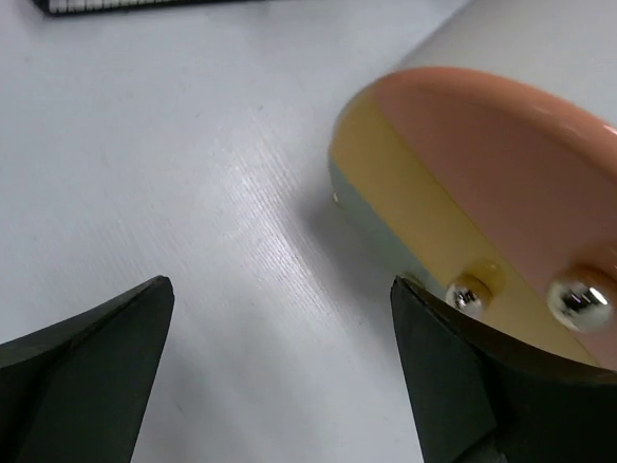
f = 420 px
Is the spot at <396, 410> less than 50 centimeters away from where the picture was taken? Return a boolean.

true

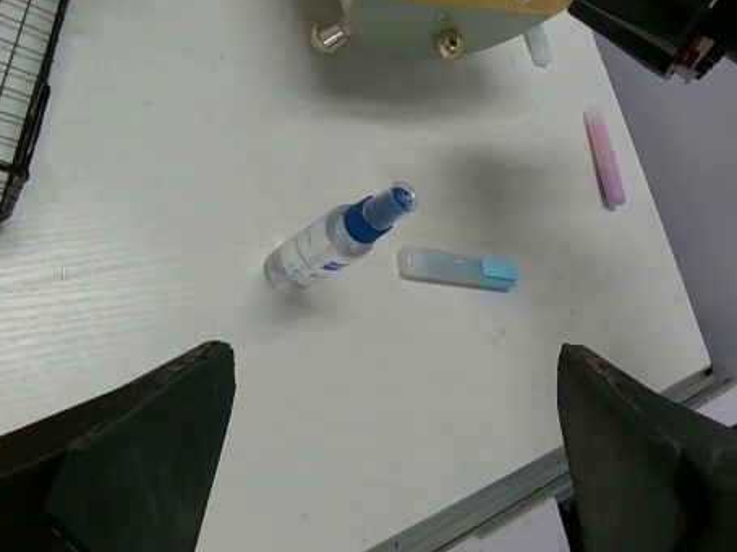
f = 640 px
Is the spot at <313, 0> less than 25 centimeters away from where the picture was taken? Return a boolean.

false

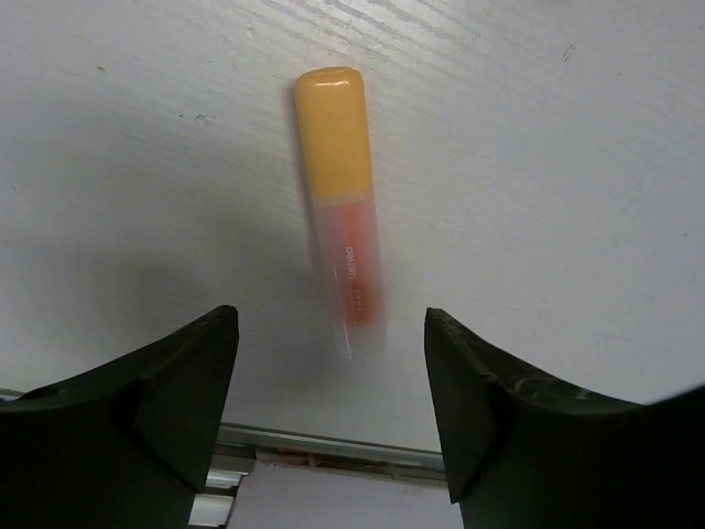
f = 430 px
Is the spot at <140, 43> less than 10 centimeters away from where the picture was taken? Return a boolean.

false

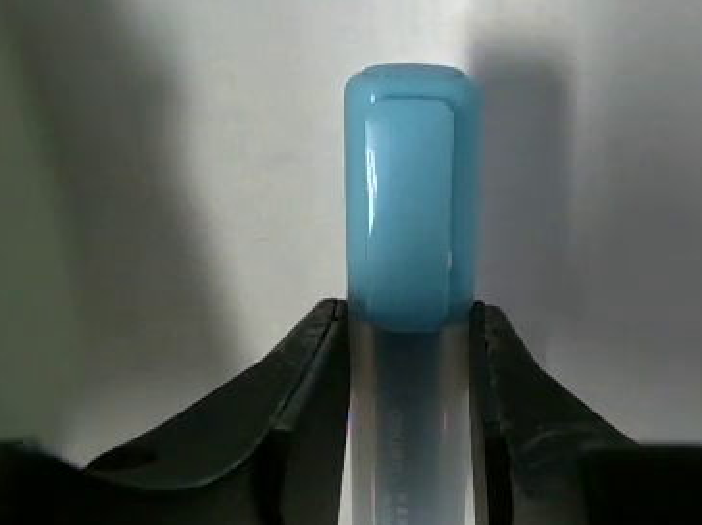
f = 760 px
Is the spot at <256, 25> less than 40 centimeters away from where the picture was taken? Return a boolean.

true

